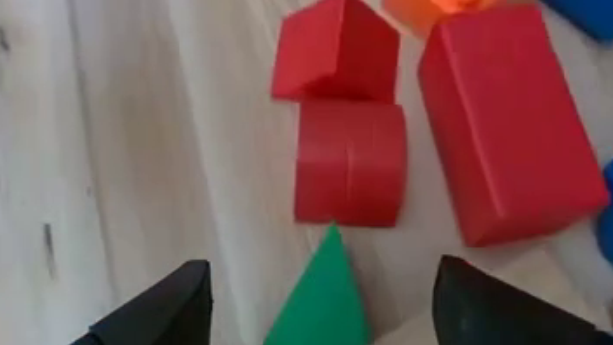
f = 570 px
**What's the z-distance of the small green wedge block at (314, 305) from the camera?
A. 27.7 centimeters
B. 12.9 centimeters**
B. 12.9 centimeters

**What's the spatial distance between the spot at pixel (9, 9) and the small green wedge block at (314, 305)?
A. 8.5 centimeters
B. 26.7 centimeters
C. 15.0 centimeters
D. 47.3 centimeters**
C. 15.0 centimeters

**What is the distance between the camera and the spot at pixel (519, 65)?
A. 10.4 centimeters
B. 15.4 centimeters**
B. 15.4 centimeters

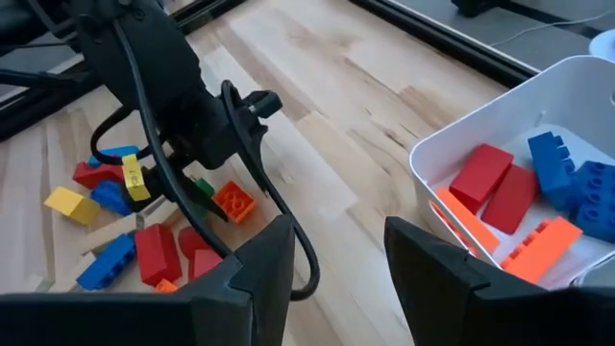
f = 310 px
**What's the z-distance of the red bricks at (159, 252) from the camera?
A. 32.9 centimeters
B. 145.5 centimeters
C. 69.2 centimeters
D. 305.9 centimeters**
A. 32.9 centimeters

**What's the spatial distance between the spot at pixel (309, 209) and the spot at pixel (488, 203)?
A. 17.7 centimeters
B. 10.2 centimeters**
A. 17.7 centimeters

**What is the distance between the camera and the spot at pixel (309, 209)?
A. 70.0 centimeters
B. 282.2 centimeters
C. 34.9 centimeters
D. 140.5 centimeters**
C. 34.9 centimeters

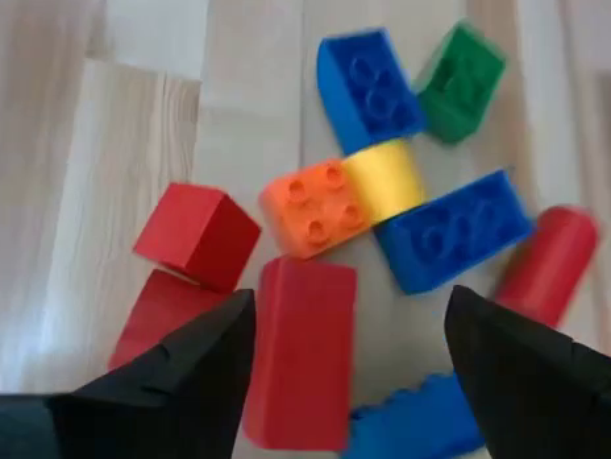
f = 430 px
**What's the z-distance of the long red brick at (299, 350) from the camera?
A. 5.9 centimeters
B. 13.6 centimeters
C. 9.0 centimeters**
B. 13.6 centimeters

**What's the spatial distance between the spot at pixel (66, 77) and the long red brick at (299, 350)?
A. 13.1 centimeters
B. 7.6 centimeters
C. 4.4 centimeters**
A. 13.1 centimeters

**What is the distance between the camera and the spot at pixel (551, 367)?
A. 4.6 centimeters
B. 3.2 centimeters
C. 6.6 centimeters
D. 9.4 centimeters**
C. 6.6 centimeters

